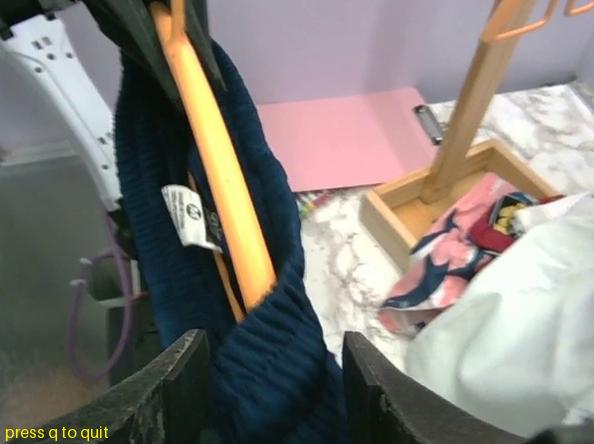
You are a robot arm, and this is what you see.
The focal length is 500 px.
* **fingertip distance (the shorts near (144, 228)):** 168mm.
